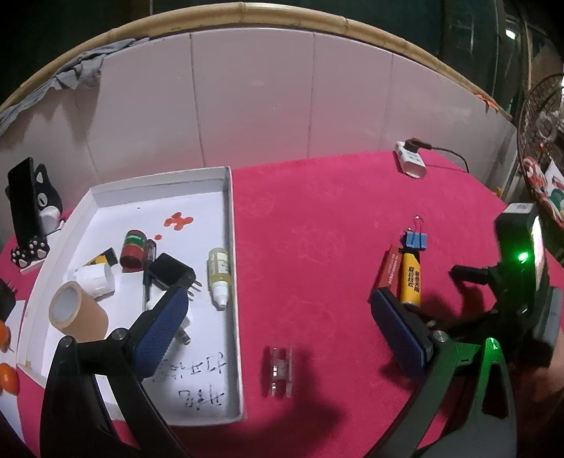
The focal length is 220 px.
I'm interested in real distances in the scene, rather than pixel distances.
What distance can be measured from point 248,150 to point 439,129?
0.580 m

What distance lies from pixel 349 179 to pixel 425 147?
0.767ft

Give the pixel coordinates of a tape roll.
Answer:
(79, 310)

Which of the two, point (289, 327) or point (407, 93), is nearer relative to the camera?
point (289, 327)

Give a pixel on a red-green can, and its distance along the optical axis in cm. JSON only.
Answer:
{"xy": [133, 251], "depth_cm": 19.5}

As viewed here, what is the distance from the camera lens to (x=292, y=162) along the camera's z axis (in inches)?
15.59

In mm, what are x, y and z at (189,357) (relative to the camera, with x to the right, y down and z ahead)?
(-77, 107, 149)

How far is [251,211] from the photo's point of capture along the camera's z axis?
292mm

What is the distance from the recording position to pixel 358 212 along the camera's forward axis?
0.296m

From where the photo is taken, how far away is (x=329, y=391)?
136mm

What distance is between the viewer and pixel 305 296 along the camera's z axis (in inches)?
7.95

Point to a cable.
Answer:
(420, 143)

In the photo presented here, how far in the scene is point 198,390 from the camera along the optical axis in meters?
0.129

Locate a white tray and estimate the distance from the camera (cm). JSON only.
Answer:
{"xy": [231, 245], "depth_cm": 20.0}

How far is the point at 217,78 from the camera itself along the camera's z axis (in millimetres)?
264

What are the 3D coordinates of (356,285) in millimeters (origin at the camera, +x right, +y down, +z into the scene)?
(76, 57, 211)

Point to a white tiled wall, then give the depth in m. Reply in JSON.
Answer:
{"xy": [264, 98], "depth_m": 0.312}

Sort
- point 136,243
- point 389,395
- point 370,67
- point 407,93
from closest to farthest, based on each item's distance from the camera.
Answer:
point 389,395, point 136,243, point 370,67, point 407,93

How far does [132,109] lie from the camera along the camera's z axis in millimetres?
238

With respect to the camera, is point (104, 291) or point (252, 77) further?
point (252, 77)

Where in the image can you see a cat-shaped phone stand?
(34, 213)

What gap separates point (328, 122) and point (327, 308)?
0.337m

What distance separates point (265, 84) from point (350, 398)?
407 mm
